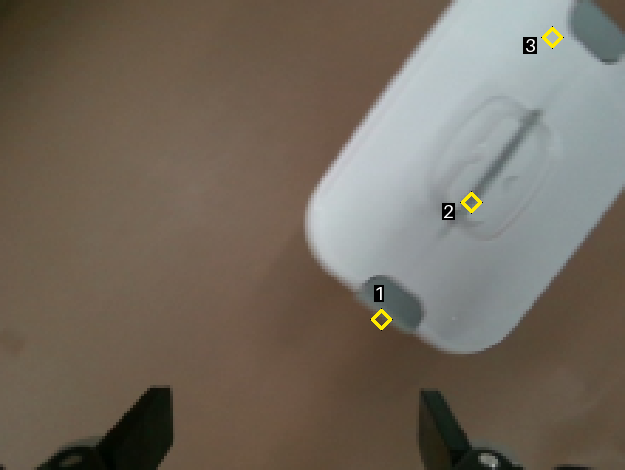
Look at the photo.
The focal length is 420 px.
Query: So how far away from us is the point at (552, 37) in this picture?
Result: Roughly 368 mm
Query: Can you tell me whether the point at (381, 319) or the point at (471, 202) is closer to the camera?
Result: The point at (471, 202)
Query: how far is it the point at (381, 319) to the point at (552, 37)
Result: Roughly 356 mm
